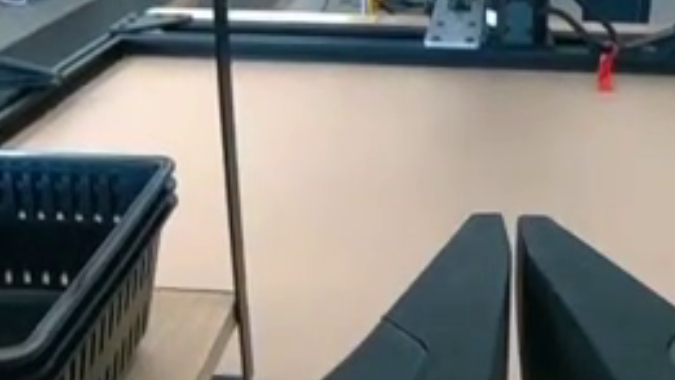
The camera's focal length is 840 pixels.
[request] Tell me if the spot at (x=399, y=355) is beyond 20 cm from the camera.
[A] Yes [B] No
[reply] [B] No
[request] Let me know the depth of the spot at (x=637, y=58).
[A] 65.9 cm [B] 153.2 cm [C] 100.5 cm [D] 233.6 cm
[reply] [A] 65.9 cm
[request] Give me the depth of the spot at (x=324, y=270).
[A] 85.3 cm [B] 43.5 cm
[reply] [B] 43.5 cm
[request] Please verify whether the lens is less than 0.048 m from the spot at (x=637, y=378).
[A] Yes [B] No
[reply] [B] No
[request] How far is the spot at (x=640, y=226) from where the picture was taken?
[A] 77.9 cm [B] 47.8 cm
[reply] [B] 47.8 cm
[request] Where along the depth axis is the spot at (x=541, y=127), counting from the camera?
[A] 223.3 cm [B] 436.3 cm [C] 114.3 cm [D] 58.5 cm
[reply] [D] 58.5 cm
